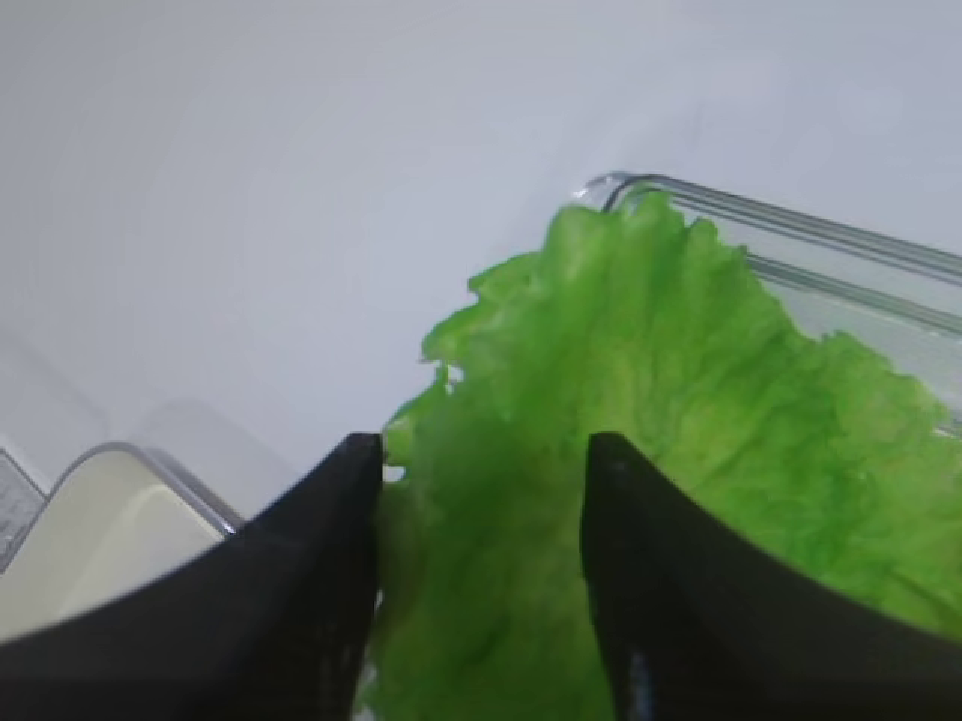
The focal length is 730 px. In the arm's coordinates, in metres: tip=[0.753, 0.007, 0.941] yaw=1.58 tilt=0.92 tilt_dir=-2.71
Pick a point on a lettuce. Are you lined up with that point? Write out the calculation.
Lettuce: pixel (677, 419)
Spot straight below the gripper: (482, 488)
Gap right in the picture ~ 0.025 m
Gap up in the picture ~ 0.021 m
Picture right, in the arm's axes = (cos(yaw), sin(yaw)) = (cos(1.58), sin(1.58)) = (-0.009, 1.000)
Picture up, in the arm's axes = (-sin(yaw), cos(yaw)) = (-1.000, -0.009)
Move = gap right * picture right + gap up * picture up = 0.025 * (-0.009, 1.000) + 0.021 * (-1.000, -0.009) = (-0.021, 0.025) m
New position = tip + move = (0.753, 0.007) + (-0.021, 0.025) = (0.732, 0.032) m
Distance to move = sqrt((-0.021)**2 + 0.025**2) = 0.033 m
Lined up (within 0.02 m)? 0.033 >= 0.02, so no
